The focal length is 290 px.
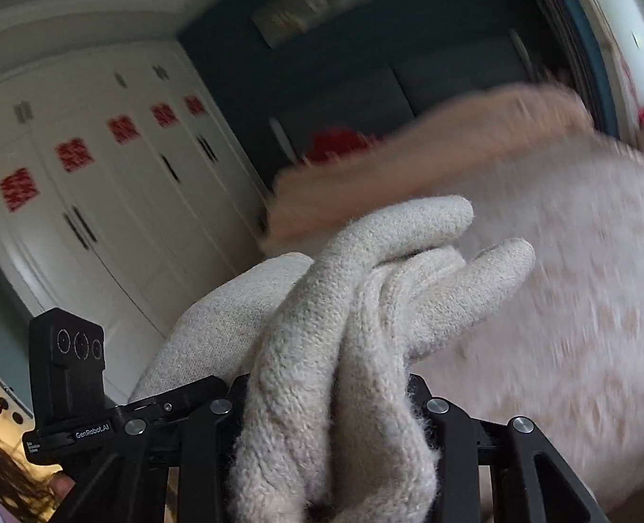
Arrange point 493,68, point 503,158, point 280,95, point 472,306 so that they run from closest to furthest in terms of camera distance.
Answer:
1. point 472,306
2. point 503,158
3. point 493,68
4. point 280,95

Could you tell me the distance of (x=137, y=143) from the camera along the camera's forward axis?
1.465 meters

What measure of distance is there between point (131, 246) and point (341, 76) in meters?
1.731

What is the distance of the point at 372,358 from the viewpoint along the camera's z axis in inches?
3.30

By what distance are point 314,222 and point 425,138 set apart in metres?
0.644

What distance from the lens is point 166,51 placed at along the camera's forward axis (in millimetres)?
1761

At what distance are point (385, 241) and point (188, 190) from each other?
196.7 cm

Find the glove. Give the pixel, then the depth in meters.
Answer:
(373, 302), 0.099 meters

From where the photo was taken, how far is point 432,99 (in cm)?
165.6

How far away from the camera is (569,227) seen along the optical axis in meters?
0.535

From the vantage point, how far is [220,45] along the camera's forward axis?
1.874 metres

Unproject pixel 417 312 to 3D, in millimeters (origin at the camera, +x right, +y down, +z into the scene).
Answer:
(38, 20, 112)

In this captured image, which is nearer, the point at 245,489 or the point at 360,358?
the point at 245,489

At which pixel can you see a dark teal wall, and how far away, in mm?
(373, 56), 1646 mm

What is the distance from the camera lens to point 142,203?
4.721 feet

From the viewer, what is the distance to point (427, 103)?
5.530 feet

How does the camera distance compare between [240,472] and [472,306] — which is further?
[472,306]

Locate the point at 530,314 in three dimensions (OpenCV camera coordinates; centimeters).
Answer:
(37.6, 9.0, 42.7)

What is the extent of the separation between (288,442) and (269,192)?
2626 millimetres
